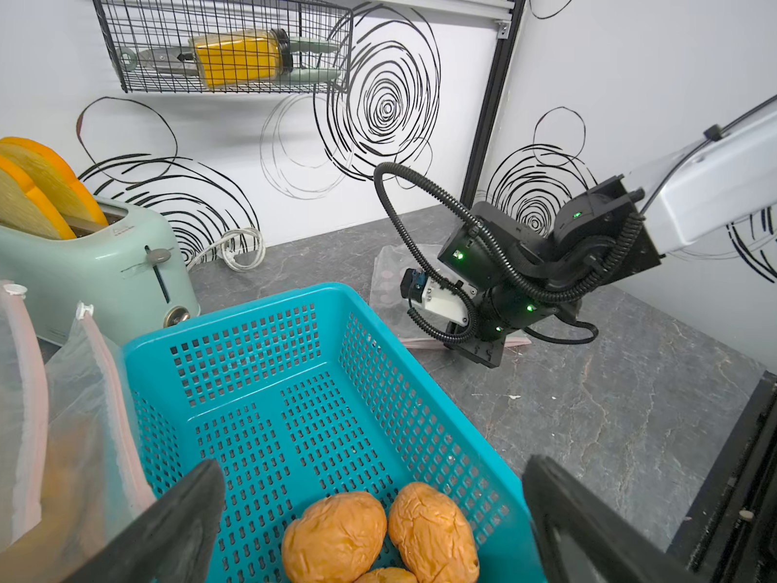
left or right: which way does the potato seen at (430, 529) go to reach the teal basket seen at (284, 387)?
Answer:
Left
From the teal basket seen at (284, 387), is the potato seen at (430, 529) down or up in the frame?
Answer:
Down
